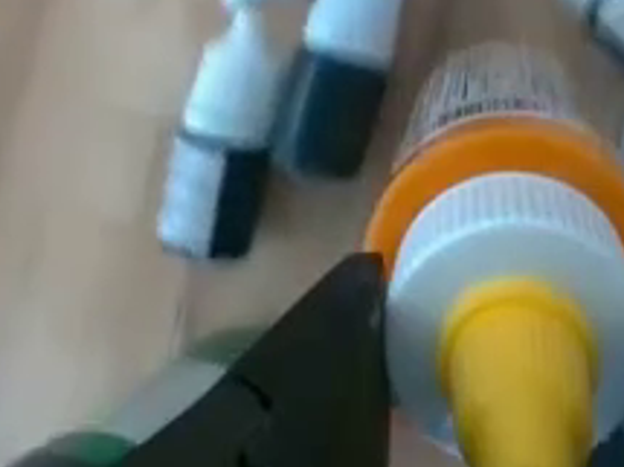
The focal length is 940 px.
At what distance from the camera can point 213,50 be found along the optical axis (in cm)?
21.3

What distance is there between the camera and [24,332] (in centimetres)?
24.2

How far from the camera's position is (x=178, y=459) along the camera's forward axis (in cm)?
6.4

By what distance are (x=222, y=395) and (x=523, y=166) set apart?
0.048 m

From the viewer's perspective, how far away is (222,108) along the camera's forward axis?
20.3 centimetres

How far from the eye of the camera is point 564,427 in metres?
0.081

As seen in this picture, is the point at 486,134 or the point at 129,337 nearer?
the point at 486,134

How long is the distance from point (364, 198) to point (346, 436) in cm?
14.1

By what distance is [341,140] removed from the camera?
19.5 cm

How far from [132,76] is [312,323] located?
15.2 cm

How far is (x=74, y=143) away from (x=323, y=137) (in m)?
0.070

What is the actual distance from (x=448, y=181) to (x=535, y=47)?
99 millimetres

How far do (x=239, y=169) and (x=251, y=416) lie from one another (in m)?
0.137

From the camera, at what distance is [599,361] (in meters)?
0.091

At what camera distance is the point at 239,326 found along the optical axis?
8.82 inches

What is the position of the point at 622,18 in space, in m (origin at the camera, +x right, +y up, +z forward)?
(0.059, 0.041, 0.170)

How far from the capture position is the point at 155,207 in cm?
22.8

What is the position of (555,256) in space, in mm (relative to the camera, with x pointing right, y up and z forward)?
(24, -2, 89)

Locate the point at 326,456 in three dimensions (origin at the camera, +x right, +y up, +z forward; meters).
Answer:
(0.001, -0.015, 0.066)
